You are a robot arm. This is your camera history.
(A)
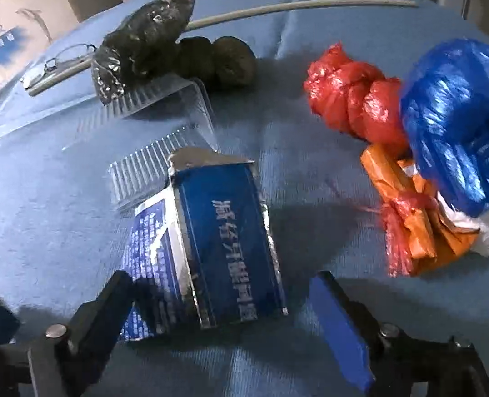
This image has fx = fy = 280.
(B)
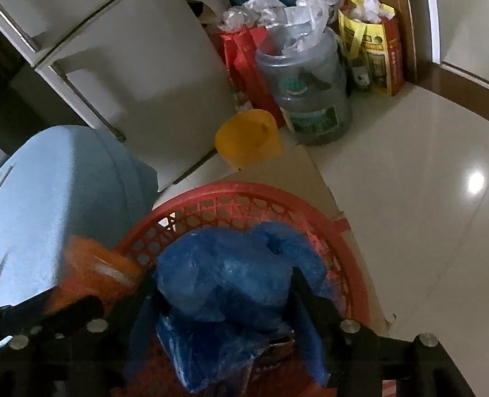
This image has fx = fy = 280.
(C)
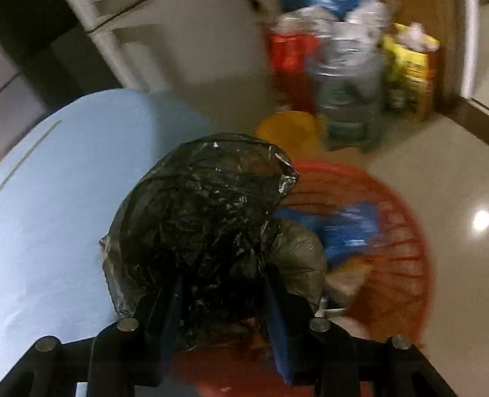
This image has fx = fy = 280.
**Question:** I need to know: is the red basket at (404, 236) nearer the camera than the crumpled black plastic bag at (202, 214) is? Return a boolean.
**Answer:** False

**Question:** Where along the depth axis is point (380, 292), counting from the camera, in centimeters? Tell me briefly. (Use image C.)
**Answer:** 26.1cm from the camera.

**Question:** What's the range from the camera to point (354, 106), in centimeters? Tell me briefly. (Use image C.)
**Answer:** Somewhere near 81.8cm.

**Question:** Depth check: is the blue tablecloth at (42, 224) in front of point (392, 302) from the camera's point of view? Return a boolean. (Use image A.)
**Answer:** False

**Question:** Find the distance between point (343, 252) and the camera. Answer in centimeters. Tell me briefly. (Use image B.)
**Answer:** About 17.8cm.

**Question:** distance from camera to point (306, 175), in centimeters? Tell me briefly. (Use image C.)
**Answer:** About 29.4cm from the camera.

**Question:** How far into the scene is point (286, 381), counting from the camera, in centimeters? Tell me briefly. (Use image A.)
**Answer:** The camera is 10.5cm from point (286, 381).

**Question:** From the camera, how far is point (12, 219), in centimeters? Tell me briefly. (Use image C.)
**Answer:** I'd estimate 34.4cm.

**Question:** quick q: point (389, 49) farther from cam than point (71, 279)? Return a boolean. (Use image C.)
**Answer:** True

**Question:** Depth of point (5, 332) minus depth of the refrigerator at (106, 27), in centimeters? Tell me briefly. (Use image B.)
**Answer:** About -52.6cm.

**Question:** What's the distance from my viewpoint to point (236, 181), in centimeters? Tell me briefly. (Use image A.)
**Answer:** Approximately 11.5cm.

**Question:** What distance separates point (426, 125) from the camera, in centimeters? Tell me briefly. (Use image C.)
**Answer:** Around 94.4cm.

